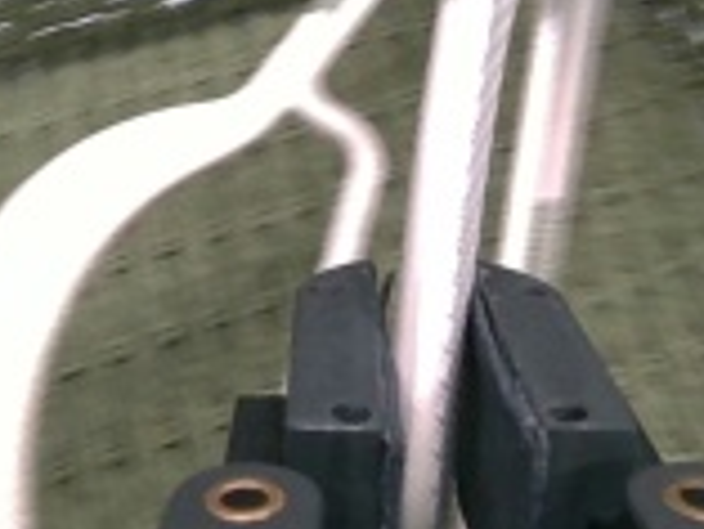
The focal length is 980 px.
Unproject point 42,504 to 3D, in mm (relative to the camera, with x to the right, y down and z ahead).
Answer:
(-71, 55, 218)

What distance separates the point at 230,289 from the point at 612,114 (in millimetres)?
123

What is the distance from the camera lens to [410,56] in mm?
295

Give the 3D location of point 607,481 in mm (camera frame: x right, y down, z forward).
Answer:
(20, 17, 77)

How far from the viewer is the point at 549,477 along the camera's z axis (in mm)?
76

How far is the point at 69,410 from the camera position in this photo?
0.759ft

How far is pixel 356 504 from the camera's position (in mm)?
77

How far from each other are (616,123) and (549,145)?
0.075 feet

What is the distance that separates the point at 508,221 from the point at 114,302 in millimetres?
106

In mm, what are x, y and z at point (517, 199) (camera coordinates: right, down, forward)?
(45, -18, 267)

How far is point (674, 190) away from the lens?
10.65 inches

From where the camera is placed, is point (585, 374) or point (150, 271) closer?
point (585, 374)

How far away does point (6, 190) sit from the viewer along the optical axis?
0.866 ft

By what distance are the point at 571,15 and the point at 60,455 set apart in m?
0.197

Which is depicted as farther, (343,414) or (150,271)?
(150,271)

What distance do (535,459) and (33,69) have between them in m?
0.250

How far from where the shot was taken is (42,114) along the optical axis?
0.919 feet

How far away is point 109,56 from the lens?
293mm

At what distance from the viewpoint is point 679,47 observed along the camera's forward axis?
294 millimetres
